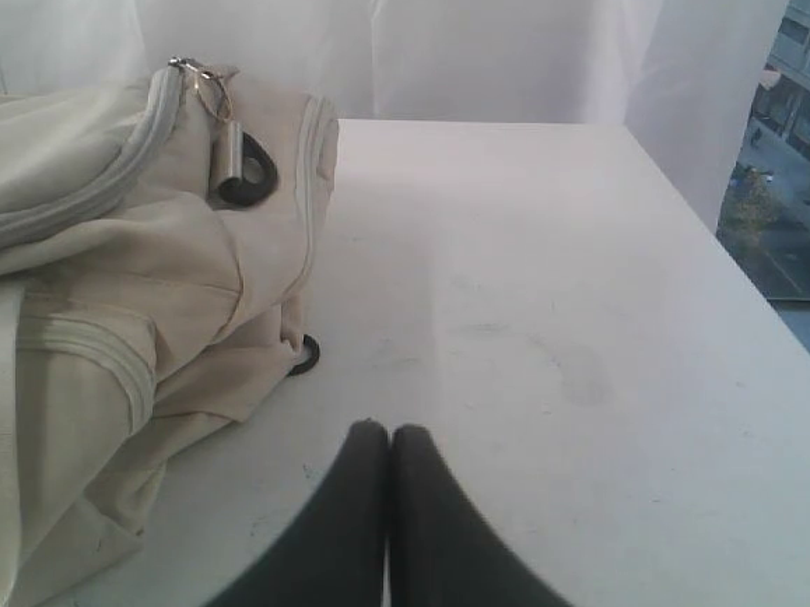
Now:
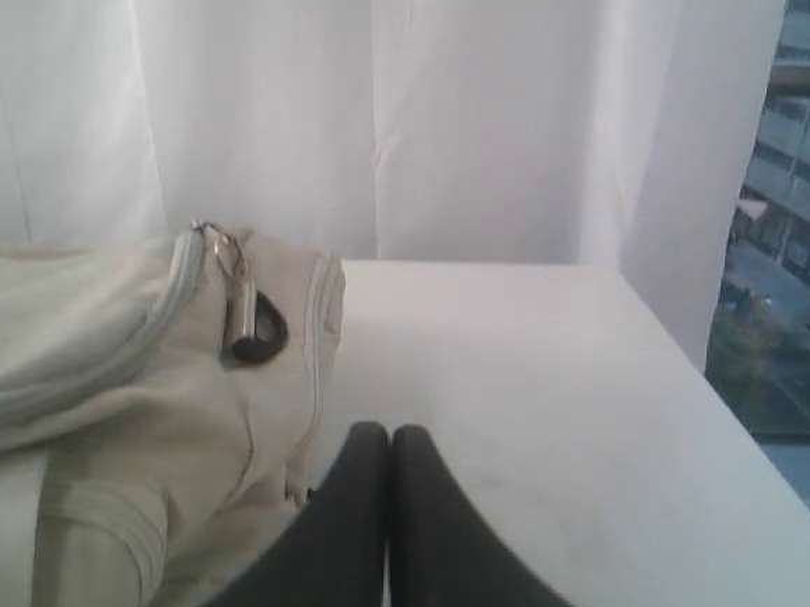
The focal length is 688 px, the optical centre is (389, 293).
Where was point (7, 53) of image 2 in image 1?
out of view
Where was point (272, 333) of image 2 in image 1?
[261, 176]
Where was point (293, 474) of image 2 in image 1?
[288, 320]
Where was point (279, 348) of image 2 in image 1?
[268, 191]
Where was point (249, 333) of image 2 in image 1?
[236, 174]
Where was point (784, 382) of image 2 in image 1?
[779, 258]
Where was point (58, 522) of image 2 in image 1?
[38, 352]
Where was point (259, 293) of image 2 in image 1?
[245, 134]
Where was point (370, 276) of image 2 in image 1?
[365, 134]
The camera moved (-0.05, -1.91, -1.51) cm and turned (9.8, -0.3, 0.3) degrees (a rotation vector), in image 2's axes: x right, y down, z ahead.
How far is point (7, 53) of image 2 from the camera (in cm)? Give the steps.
In image 1: out of view, so can't triangulate
Depth ≈ 72.6 cm
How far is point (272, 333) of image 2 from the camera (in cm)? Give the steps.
In image 1: (261, 176)
Lens distortion: small
Corrected for the turn = (261, 176) rotated by (-9.8, 0.3, -0.3) degrees = (266, 295)
Disparity in y = 295 − 333 = -38 px
Pixels from centre = 295 − 293 = 2 px
Depth = (focal length × move down − pixels from centre × move ahead) / disparity = (688 × (-1.91) − 2 × (-1.51)) / (-38) = (-1314.08 − (-3.02)) / (-38) = -1311.06 / (-38) = 34.5 cm
